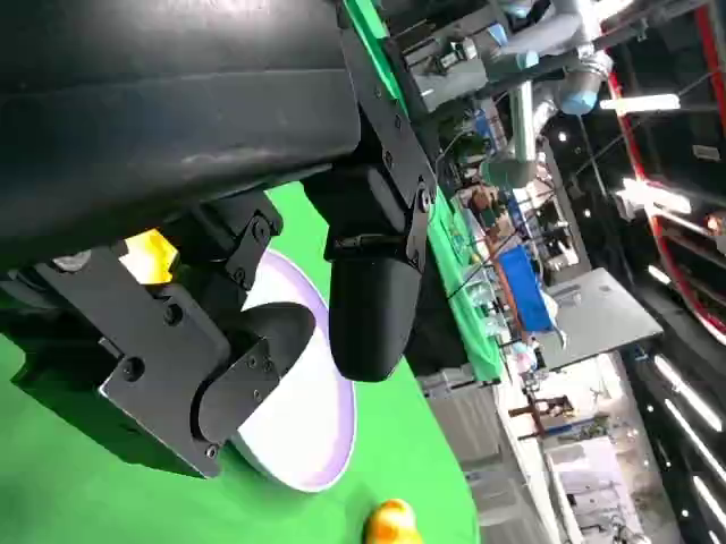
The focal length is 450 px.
Prompt: Pick the farther one: point 657,60 or point 480,314.
Response: I'd go with point 657,60.

Prompt: Pick the farther one: point 498,467 or point 213,525.
Response: I'd go with point 498,467.

Prompt: Pick the farther one: point 439,309 or point 653,164.
Response: I'd go with point 653,164.

Prompt: Depth to point 453,320, please. Measure in millimeters.
Response: The depth is 1139 millimeters.

Prompt: Determine the distance from point 213,525 to point 453,320. Measure in millimeters.
Response: 937 millimeters or so.

